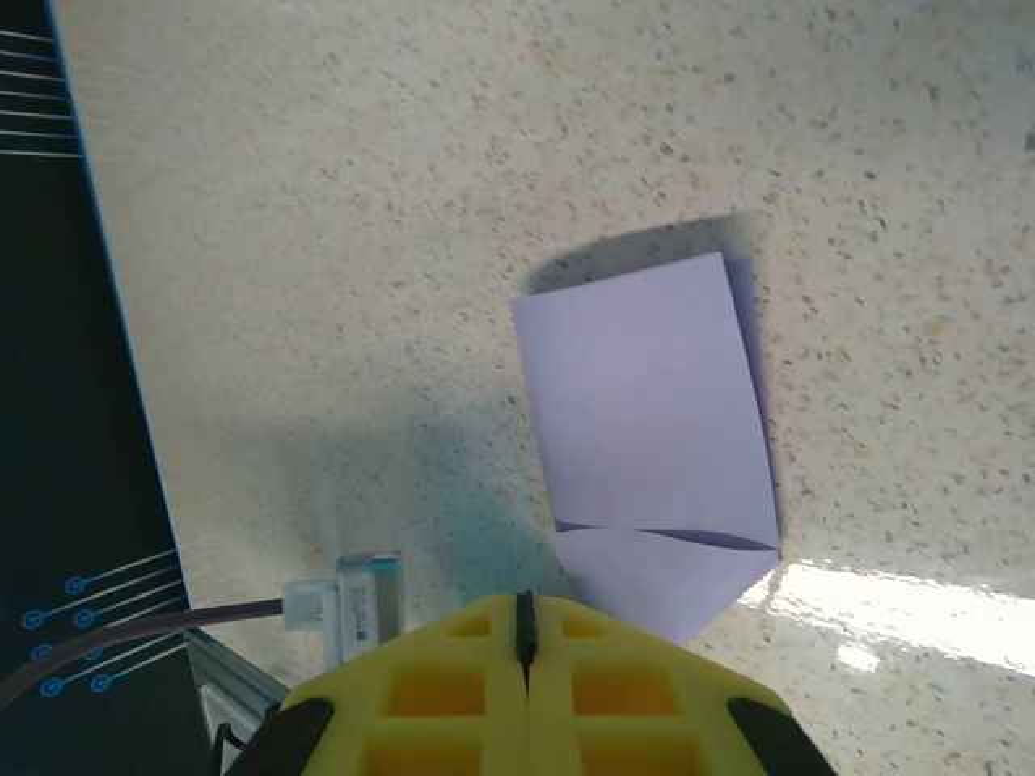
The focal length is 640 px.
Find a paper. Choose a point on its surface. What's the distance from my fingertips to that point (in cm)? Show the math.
Where the fingertips would meet: pixel (529, 629), depth ≈ 9.3 cm
Paper: pixel (634, 359), depth ≈ 23.7 cm
Forward = object depth - fingertip depth = 23.7 - 9.3 = 14.4 cm
Right of the fingertips ≈ 4.2 cm
Down from the fingertips ≈ -4.8 cm
Straight-line distance = √(forward² + right² + down²) = √(14.4² + 4.2² + (-4.8)²) = 15.7 cm
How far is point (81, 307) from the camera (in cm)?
62.8
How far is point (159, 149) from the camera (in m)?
0.49
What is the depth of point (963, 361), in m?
0.17
